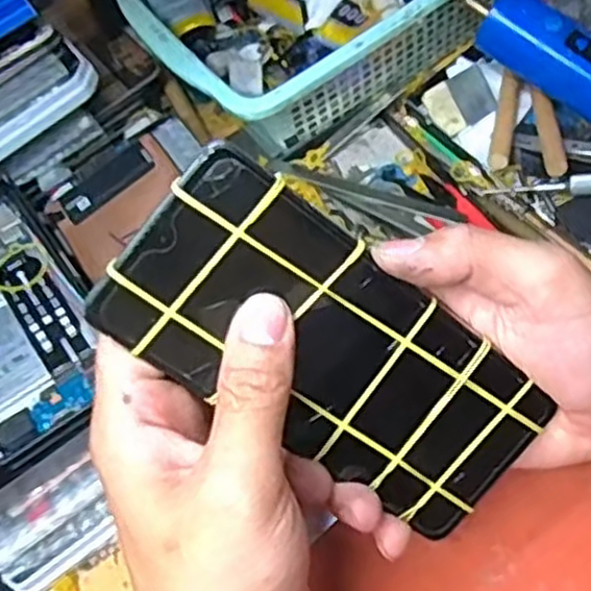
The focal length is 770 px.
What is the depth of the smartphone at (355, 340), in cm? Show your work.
Opposite edges: (147, 221), (496, 483)
Actual size across the view ≈ 15.5 cm
Size in the image = √((496 - 147)² + (483 - 221)²) = 436 px
Depth = focal length × actual size / size in the image = 770 × 15.5 / 436 = 27.4 cm
